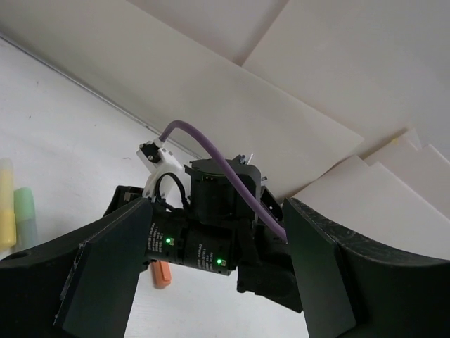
Prompt: Tell me whether the marker at pixel (7,182) sits left of the fingers. Return a boolean.
Response: True

Prompt: How far in the gripper's pointing direction does the marker at pixel (7,182) lie beyond the fingertips? In m, please. Round it. Just the number.
Response: 0.12

